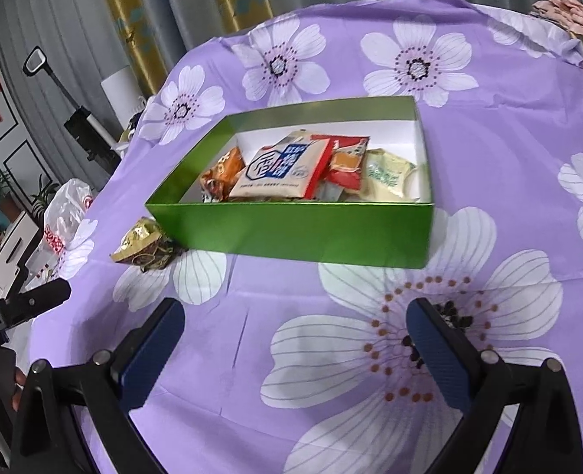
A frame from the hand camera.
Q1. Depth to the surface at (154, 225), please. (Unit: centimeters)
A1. 27.0 centimeters, roughly.

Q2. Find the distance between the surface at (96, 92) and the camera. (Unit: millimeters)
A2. About 1012 millimeters from the camera.

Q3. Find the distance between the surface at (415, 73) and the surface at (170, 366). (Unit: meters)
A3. About 0.583 meters.

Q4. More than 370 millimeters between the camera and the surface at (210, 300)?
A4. No

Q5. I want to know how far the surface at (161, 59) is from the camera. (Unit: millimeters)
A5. 867 millimeters.

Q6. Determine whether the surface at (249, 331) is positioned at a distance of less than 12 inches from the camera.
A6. Yes

